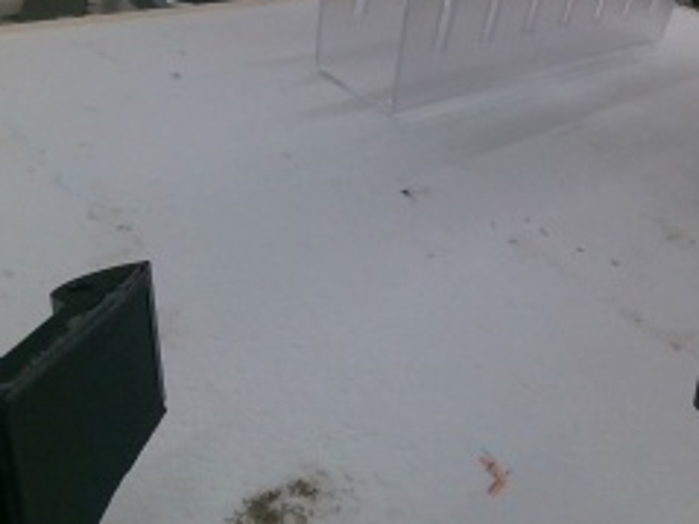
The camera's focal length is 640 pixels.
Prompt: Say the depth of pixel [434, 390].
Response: 18.7 cm

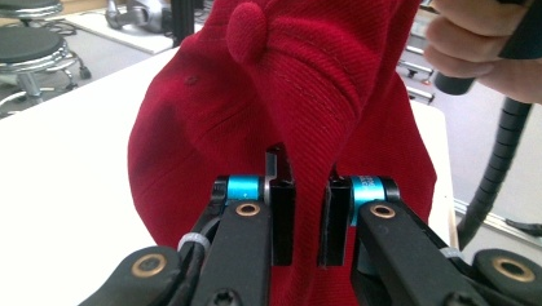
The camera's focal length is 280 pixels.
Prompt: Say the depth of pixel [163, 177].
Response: 14.2 cm

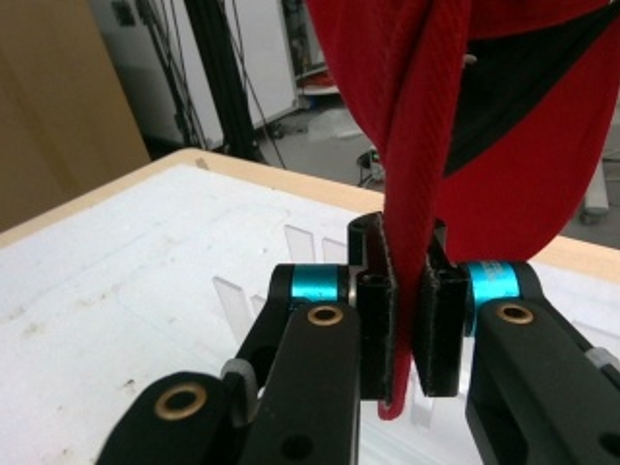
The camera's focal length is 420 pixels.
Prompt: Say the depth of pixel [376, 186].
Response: 188.8 cm

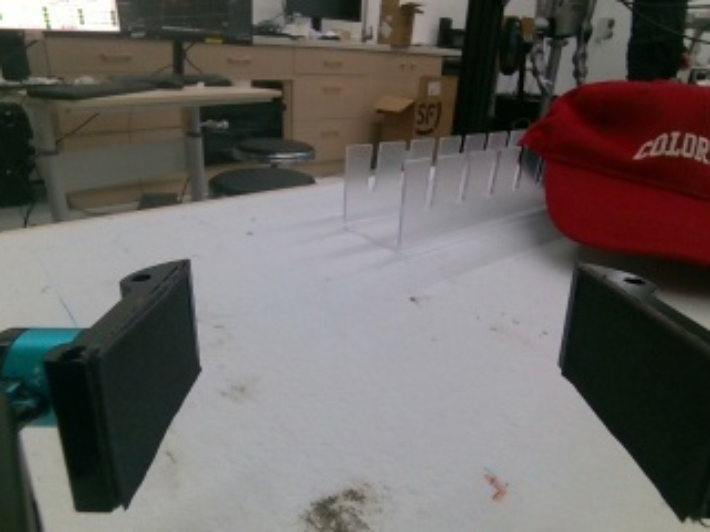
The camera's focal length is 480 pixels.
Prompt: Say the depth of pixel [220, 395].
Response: 20.4 cm

